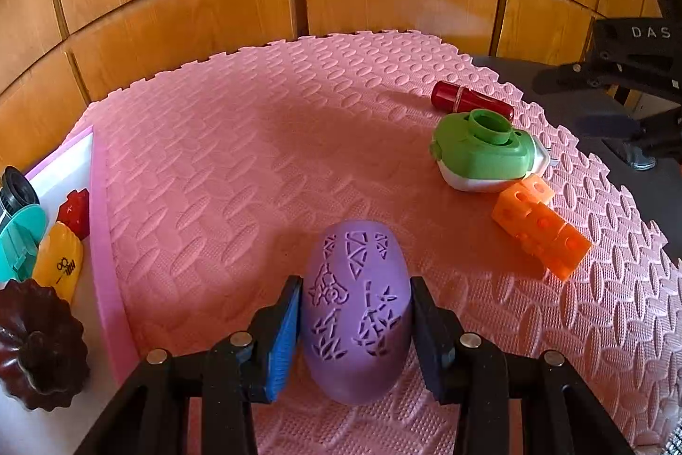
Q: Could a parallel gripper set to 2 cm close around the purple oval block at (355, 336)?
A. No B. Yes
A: A.
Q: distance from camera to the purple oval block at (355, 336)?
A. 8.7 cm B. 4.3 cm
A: A.
